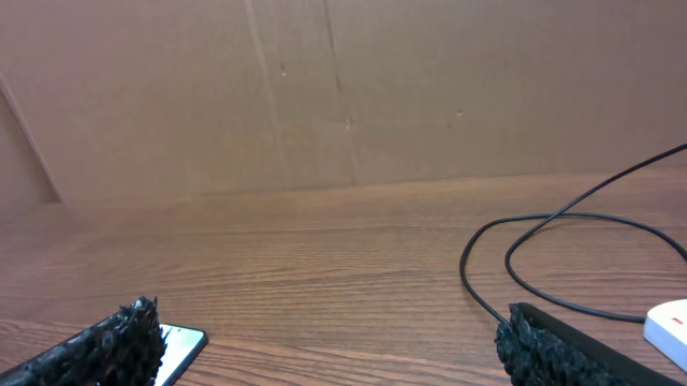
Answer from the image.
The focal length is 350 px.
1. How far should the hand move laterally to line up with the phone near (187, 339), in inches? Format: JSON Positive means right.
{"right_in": -6.3}
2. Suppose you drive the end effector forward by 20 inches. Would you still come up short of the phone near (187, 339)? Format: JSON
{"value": false}
